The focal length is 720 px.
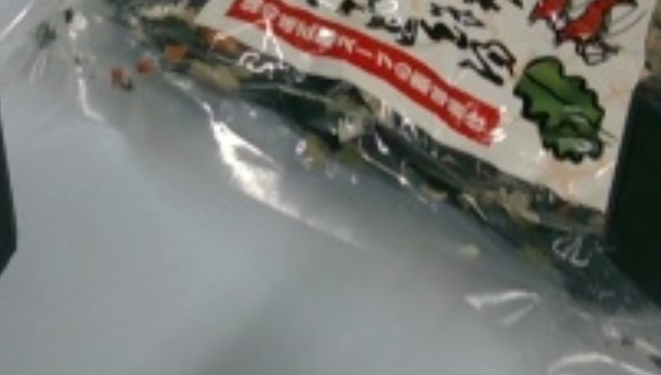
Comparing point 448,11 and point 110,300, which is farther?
point 448,11

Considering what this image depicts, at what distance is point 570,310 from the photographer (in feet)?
0.553

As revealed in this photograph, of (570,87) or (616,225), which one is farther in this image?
(570,87)

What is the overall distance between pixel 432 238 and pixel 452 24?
62 mm

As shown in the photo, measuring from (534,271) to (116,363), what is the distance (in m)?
0.096

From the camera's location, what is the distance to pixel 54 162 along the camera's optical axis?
17.2 centimetres

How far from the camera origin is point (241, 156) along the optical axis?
18.6cm

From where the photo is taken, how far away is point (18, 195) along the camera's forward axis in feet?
0.542

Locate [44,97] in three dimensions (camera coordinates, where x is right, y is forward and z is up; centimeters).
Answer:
(-7.5, 18.0, 2.4)

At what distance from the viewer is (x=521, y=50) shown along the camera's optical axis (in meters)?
0.207

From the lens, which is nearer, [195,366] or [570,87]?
[195,366]

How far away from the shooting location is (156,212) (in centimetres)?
17.2

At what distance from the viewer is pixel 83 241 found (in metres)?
0.164

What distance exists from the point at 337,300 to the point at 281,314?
0.014 metres

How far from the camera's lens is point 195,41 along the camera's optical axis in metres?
0.183

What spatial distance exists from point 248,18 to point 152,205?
0.057m

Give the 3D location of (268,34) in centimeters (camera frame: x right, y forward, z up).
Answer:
(-1.7, 18.8, 4.1)
